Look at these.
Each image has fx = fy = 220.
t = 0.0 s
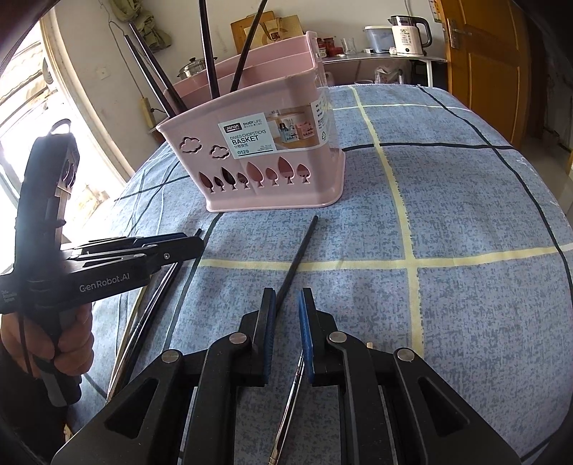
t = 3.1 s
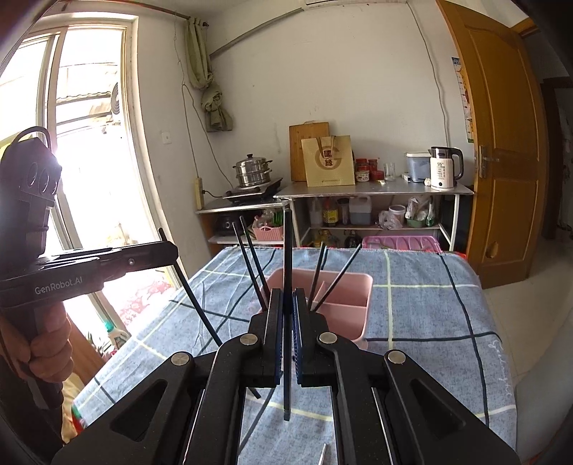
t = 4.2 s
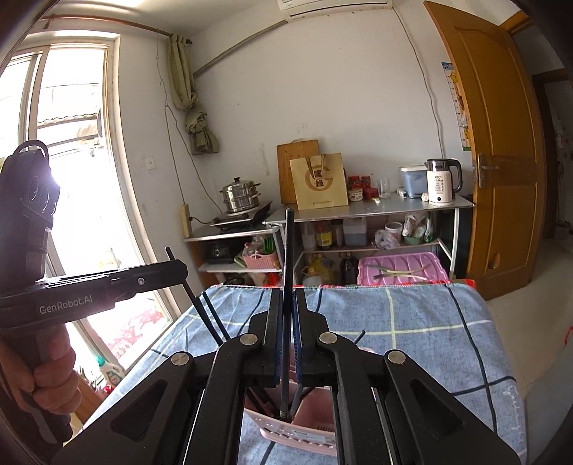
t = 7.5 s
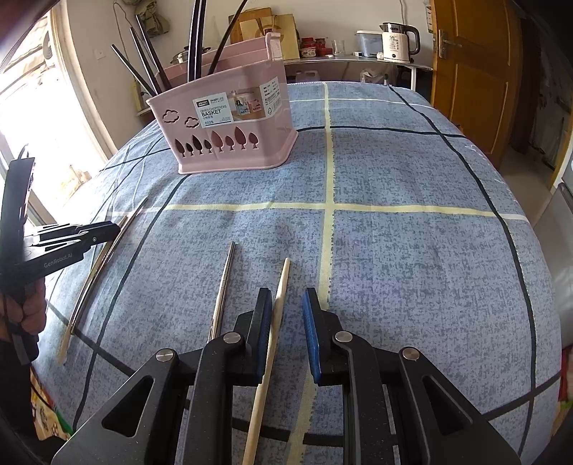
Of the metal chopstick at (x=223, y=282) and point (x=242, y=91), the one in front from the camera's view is the metal chopstick at (x=223, y=282).
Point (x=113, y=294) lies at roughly 149 millimetres from the camera.
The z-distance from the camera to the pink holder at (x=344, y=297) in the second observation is 308 millimetres.
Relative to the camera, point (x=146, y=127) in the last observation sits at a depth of 510 millimetres.
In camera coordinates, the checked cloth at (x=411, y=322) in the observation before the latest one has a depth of 373 millimetres.
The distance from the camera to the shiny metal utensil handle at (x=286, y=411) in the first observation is 93 millimetres.
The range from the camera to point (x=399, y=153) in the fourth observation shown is 200 millimetres.
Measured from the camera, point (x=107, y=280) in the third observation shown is 87 millimetres away.
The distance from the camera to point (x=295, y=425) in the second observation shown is 217 millimetres.
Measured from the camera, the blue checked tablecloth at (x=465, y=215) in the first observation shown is 129 millimetres away.
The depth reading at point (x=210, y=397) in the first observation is 48 millimetres.
